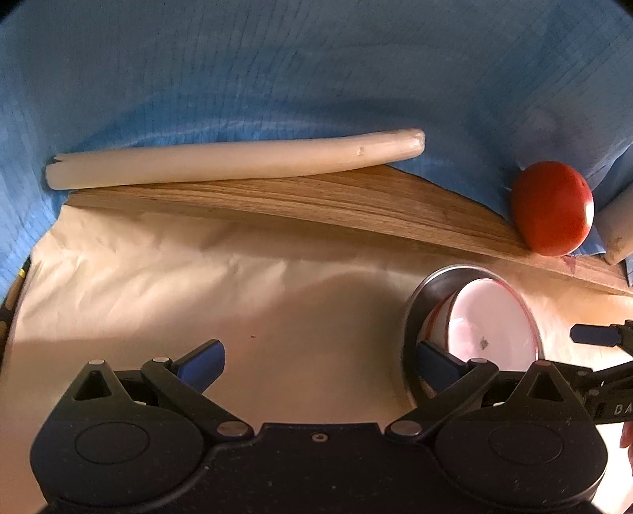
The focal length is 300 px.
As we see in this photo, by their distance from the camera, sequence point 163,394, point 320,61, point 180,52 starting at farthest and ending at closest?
point 320,61 > point 180,52 > point 163,394

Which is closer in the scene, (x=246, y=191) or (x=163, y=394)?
(x=163, y=394)

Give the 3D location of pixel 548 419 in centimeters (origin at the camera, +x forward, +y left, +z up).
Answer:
(5.2, -5.8, -3.7)

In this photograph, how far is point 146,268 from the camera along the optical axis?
0.18 meters

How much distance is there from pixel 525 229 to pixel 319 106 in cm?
16.6

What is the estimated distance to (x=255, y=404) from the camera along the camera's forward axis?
0.539ft

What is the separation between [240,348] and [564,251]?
0.24m

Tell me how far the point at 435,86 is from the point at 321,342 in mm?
183

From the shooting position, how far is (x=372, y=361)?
0.19 m

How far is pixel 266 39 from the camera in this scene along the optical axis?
0.366 ft

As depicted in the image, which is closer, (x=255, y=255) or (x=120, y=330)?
(x=120, y=330)

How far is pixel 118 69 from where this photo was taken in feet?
0.31

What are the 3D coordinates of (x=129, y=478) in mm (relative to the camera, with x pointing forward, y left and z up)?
(38, 36, -39)

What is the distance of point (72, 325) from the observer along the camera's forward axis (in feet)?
0.47

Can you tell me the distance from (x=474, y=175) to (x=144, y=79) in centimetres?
22.3

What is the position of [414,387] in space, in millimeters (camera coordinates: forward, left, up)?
(140, -48, -58)

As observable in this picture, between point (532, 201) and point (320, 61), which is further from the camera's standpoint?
point (532, 201)

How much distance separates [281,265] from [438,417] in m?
0.16

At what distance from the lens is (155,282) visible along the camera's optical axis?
0.18 m

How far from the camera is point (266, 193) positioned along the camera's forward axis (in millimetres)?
156

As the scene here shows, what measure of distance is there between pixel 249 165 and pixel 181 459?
0.443 feet

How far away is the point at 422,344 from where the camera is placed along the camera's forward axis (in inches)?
5.06

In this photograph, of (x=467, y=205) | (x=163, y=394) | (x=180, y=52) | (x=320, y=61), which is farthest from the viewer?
(x=467, y=205)
